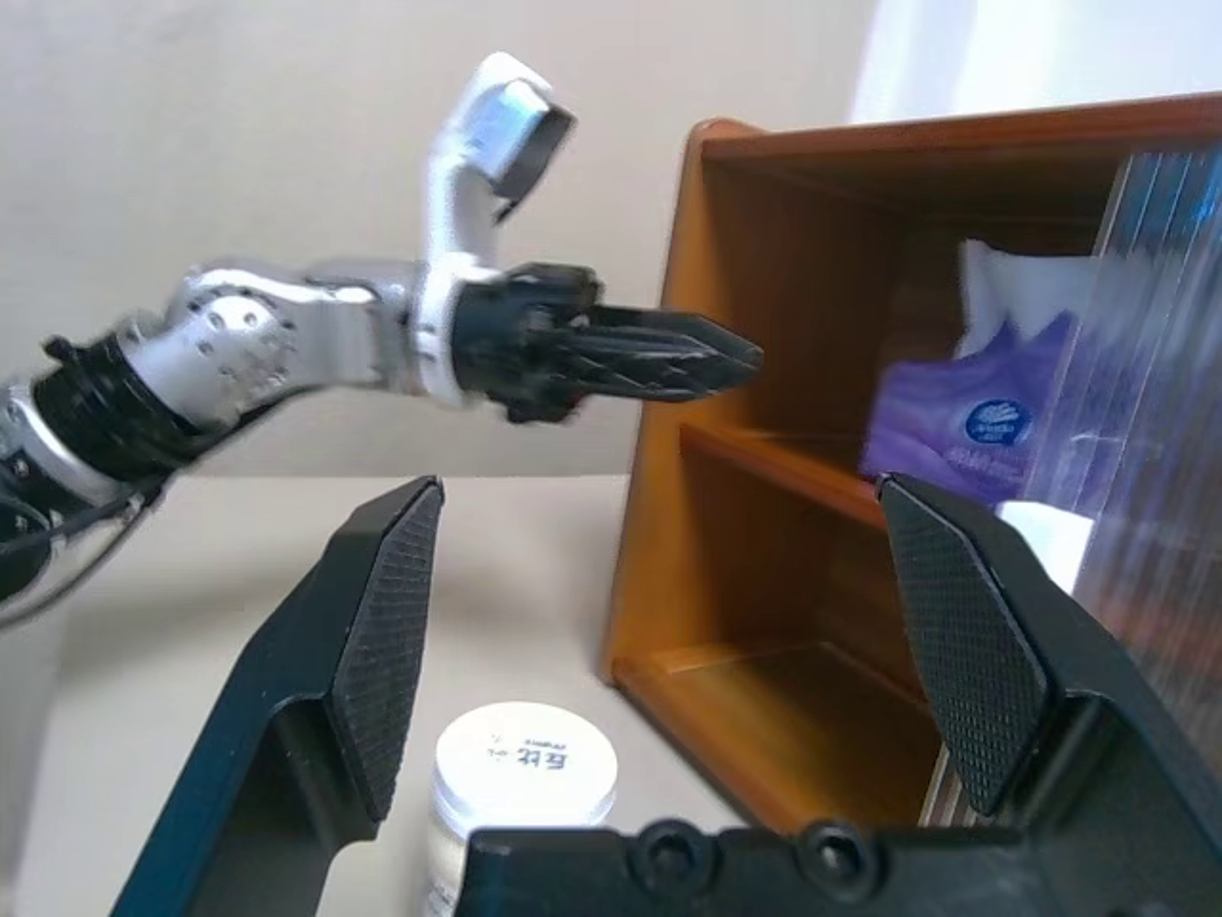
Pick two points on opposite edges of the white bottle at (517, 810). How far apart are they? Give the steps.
True span ≈ 5.1 cm
Endpoints: (431, 807), (605, 815)
Apparent span = √((605 - 431)² + (815 - 807)²) = 174 px
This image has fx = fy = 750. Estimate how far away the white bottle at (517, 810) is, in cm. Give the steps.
Depth = focal length × true span / apparent span = 750 × 5.1 / 174 = 22.0 cm
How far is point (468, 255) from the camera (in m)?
0.297
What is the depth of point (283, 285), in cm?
29.9
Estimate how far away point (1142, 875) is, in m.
0.062
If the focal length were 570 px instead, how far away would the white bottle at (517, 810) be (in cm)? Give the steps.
Depth = focal length × true span / apparent span = 570 × 5.1 / 174 = 16.7 cm
